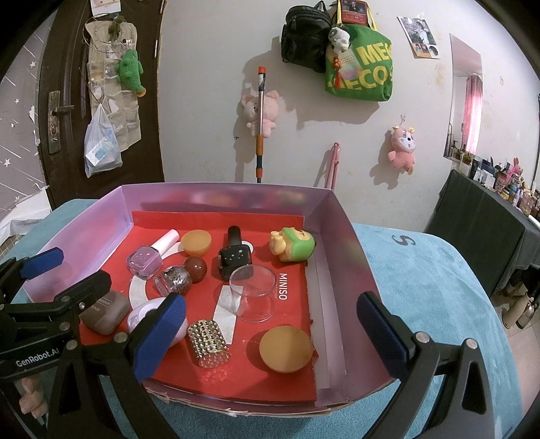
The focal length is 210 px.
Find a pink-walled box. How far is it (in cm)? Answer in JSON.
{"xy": [349, 369], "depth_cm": 12.1}
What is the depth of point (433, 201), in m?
1.009
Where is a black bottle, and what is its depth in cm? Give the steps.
Position in the image: (233, 256)
Edge pixels: (218, 259), (246, 244)
Span in the image = √((246 - 218)² + (259 - 244)²) = 32 px
Actual span ≈ 3.3 cm
Distance = focal length · actual span / span in the image = 210 · 3.3 / 32 = 21.7 cm
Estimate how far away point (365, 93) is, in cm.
69.2
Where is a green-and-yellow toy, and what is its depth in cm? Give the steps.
Position in the image: (293, 244)
Edge pixels: (268, 244), (314, 244)
Span in the image = 314 - 268 = 46 px
Actual span ≈ 4.8 cm
Distance = focal length · actual span / span in the image = 210 · 4.8 / 46 = 21.9 cm
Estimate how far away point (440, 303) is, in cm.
17.2
